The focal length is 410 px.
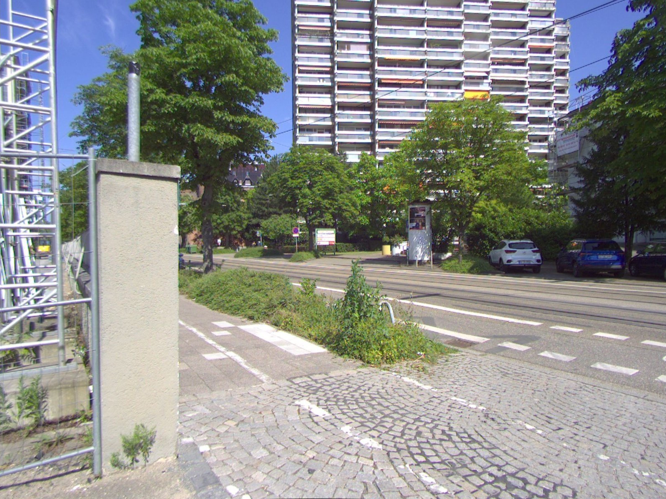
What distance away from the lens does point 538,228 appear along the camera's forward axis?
85.4 feet

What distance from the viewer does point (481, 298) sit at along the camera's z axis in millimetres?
10989

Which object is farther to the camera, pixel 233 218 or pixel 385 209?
pixel 233 218

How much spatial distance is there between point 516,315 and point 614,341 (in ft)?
7.15

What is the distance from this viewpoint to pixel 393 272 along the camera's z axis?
1964 centimetres

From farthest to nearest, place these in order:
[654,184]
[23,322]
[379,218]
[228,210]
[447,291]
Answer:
[228,210] > [379,218] > [654,184] > [447,291] > [23,322]

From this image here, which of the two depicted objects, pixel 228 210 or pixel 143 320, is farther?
pixel 228 210

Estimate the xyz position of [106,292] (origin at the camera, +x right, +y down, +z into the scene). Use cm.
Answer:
(-141, 26, 251)

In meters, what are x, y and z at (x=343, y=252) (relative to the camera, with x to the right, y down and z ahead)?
(1.03, 0.28, 41.66)

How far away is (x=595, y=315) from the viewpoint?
332 inches

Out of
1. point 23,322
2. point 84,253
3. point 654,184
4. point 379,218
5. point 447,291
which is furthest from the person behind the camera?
point 379,218

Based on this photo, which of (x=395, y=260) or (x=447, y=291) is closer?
(x=447, y=291)

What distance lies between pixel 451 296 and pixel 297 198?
89.7ft

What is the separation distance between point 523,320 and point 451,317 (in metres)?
1.37

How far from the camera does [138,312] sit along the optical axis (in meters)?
8.74

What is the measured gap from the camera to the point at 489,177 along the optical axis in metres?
24.9

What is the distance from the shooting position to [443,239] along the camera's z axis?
33109mm

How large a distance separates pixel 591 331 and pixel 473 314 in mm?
2265

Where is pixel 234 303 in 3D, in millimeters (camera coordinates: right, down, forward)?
(-2236, 1180, 9225)

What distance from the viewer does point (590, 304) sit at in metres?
9.61

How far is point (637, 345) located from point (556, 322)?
166 cm

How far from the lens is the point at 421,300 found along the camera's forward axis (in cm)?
1074

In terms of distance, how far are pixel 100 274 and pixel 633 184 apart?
2460 cm
